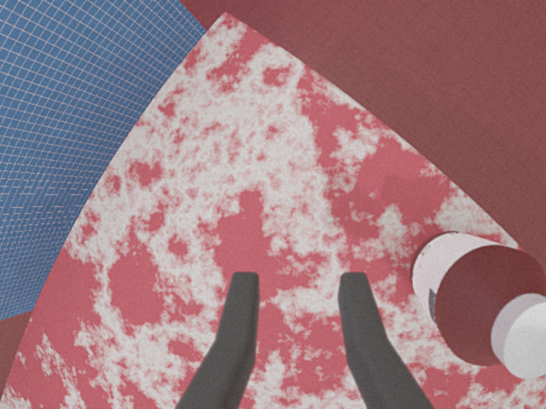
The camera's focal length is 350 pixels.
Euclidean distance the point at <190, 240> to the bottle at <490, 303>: 213 millimeters
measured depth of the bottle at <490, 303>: 114 millimeters
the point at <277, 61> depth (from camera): 250 millimeters
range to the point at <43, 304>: 310 millimeters
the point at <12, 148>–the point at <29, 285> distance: 340 millimeters
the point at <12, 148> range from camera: 358 millimeters
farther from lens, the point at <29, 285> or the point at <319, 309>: the point at <29, 285>
